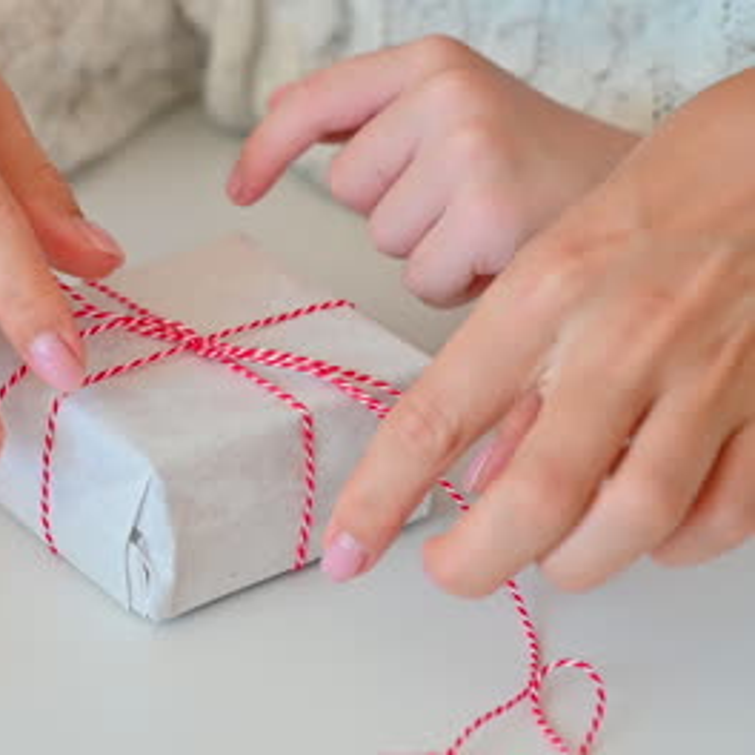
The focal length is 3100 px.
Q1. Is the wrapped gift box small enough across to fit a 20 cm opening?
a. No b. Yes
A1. b.

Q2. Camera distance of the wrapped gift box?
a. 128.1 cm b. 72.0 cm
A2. b.

